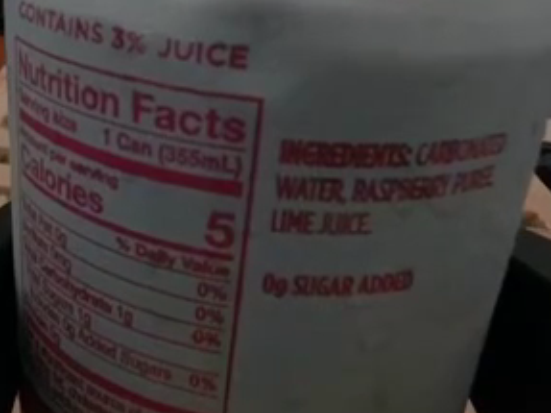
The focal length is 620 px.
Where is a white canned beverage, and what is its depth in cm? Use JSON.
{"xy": [288, 8], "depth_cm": 5.4}
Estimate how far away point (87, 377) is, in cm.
7.3
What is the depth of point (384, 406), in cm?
7.1
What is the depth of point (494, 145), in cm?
6.3
